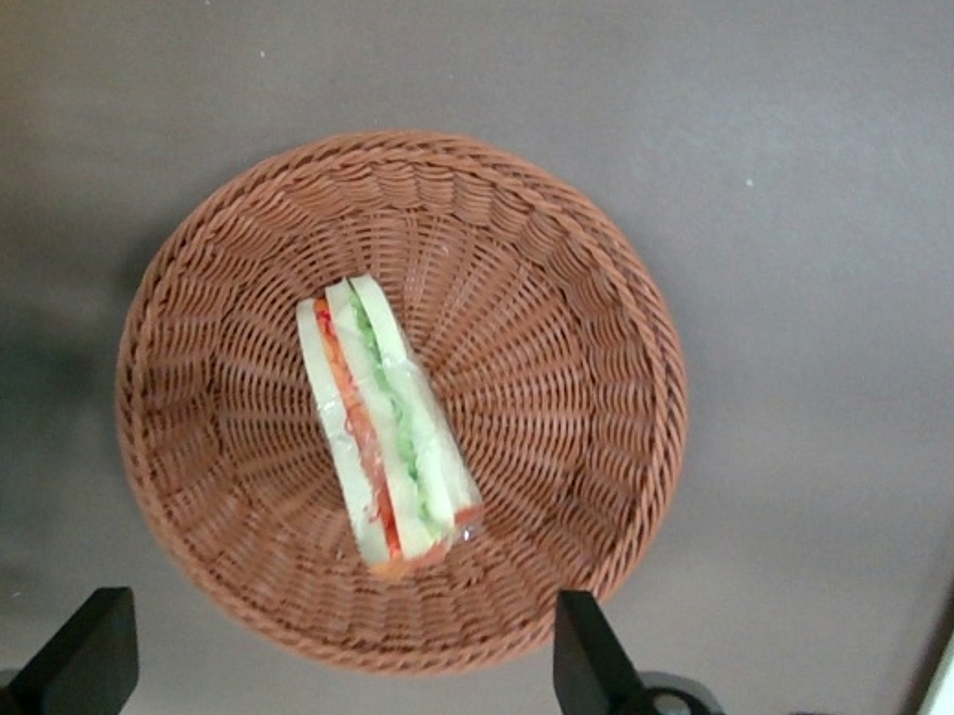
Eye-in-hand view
Is the tool tip left of the basket at <528, 306>? (yes/no) Answer: Yes
how about the basket at <528, 306>, up or down from the gripper axis in the gripper cam? Answer: Up
Does the sandwich at <408, 489> appear on the left or right relative to the tool tip? Answer: Right
